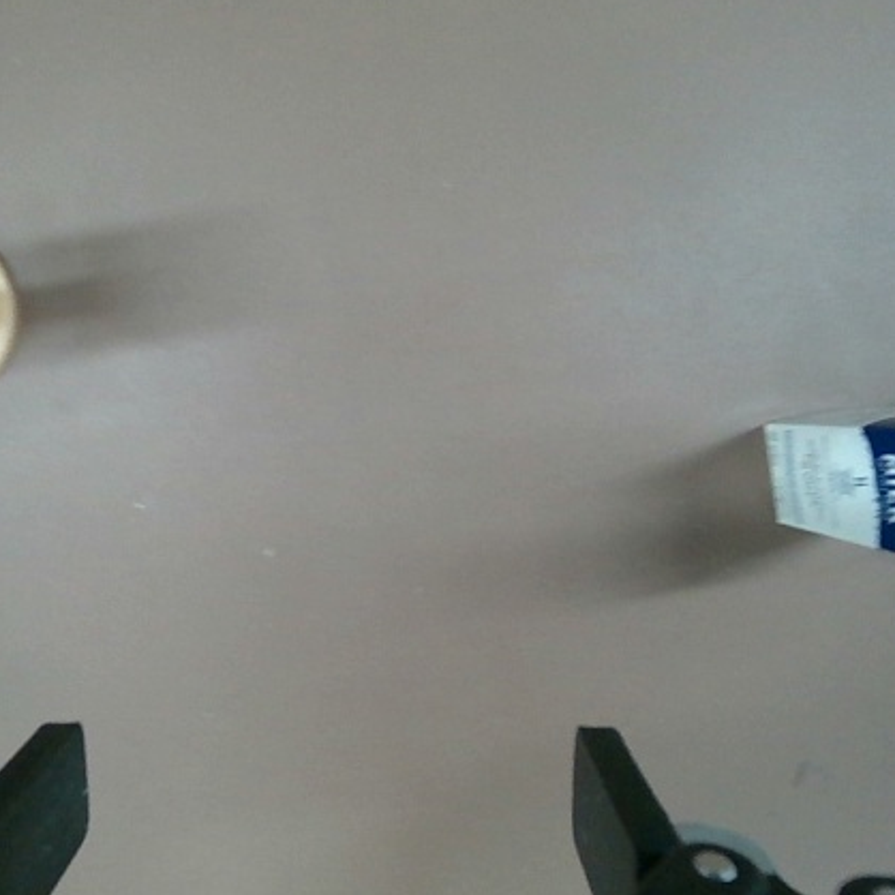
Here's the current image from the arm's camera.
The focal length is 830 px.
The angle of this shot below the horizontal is 83 degrees.
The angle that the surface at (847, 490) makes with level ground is 87 degrees.
